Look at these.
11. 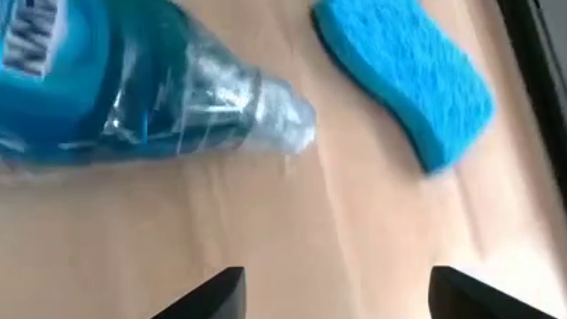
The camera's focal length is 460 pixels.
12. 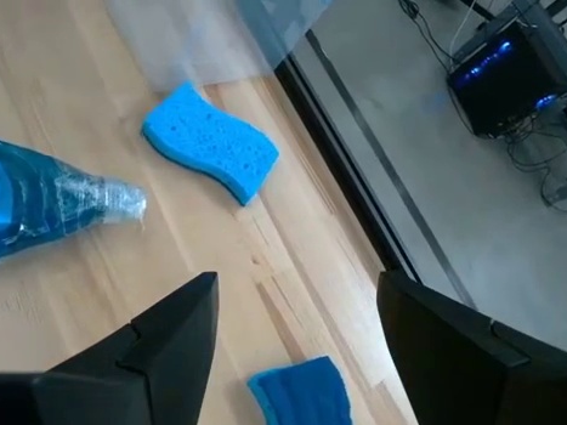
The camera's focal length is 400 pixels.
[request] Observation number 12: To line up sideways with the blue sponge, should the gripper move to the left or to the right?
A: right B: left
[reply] B
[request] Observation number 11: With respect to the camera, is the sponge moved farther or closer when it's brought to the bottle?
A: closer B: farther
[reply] A
